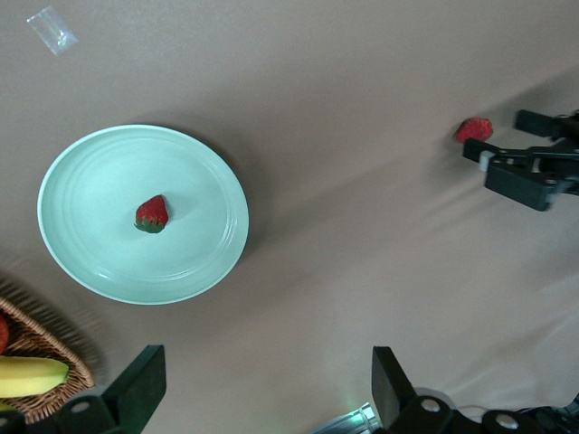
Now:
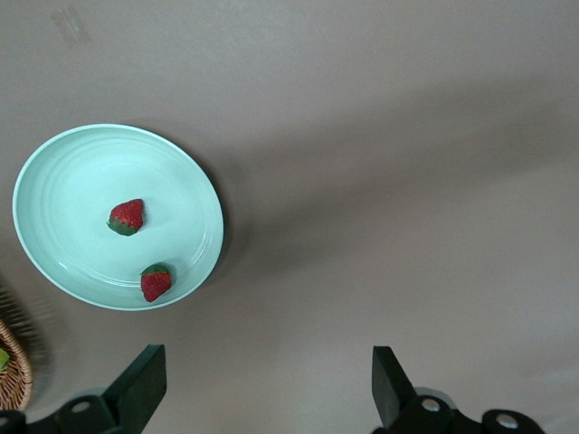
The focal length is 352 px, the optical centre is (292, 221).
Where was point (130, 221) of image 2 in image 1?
[158, 219]
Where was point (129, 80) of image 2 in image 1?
[126, 76]
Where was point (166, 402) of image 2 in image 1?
[218, 379]
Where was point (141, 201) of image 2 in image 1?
[162, 196]
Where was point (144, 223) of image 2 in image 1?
[169, 218]
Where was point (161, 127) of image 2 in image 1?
[167, 119]
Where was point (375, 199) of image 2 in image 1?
[385, 152]
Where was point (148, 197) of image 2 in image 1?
[168, 191]
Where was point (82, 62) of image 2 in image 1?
[74, 67]
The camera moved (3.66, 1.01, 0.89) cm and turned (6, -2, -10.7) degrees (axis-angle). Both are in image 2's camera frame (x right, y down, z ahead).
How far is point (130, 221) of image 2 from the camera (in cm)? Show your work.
Same point in image 1: (158, 219)
Lens distortion: small
With the camera's turn undone = (158, 219) rotated by (-6, 2, 10.7) degrees = (171, 232)
Parallax in x = 171 - 130 = 41 px
Pixels from centre = 171 - 292 = -121 px
Depth = (focal length · move right - pixels from centre · move ahead) / parallax = (352 · 3.66 - (-121) · 0.89) / 41 = (1288.32 - (-107.69)) / 41 = 1396.01 / 41 = 34.0 cm
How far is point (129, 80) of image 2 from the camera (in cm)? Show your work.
Same point in image 1: (126, 76)
Lens distortion: small
With the camera's turn undone = (126, 76) rotated by (-6, 2, 10.7) degrees = (172, 94)
Parallax in x = 172 - 129 = 43 px
Pixels from centre = 172 - 292 = -120 px
Depth = (focal length · move right - pixels from centre · move ahead) / parallax = (352 · 3.66 - (-120) · 0.89) / 43 = (1288.32 - (-106.8)) / 43 = 1395.12 / 43 = 32.4 cm
